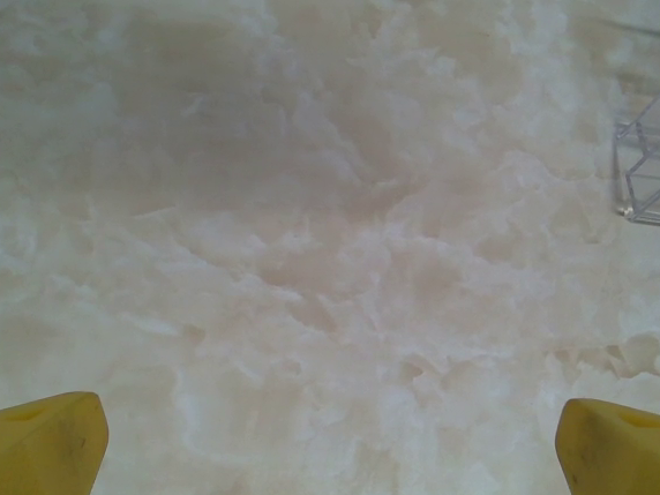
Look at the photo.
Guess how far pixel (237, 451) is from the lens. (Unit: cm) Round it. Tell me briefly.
Around 23 cm.
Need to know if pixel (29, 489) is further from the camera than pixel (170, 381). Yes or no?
No.
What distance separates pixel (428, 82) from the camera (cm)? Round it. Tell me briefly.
Approximately 28 cm.
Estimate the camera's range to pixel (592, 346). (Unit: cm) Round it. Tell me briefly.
About 28 cm from the camera.
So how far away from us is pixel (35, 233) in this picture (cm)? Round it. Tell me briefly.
Somewhere near 23 cm.
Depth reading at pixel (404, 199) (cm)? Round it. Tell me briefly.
Estimated at 27 cm.
